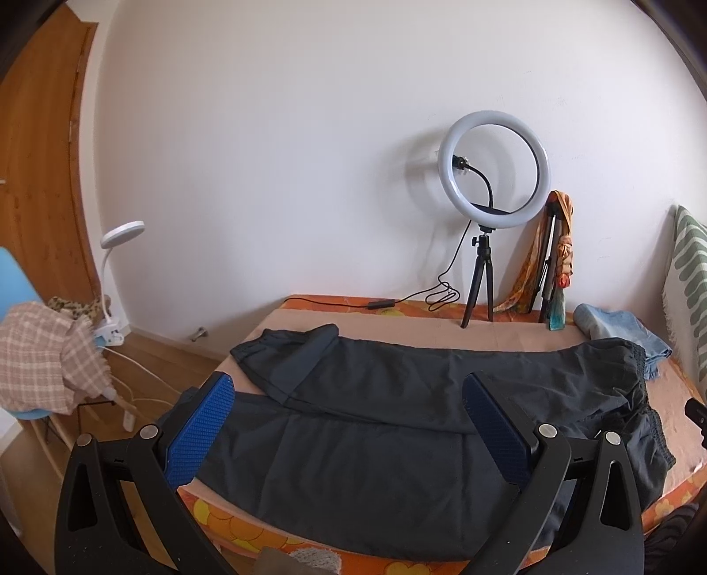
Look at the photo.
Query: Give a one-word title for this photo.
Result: Trousers
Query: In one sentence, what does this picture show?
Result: Two black robot grippers with blue pads reach over a dark pair of pants spread on a covered surface, with a ring light on a small tripod standing behind it against a white wall.
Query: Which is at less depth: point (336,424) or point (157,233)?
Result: Point (336,424), by the look of it.
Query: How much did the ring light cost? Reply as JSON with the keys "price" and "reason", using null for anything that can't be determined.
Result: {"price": null, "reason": "The photo doesn't show what the ring light cost."}
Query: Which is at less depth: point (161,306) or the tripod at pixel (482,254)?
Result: The tripod at pixel (482,254) is nearer the lens.
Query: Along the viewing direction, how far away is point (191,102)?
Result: I'd say 615 millimeters.
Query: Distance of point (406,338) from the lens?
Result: Somewhere near 549 millimeters.
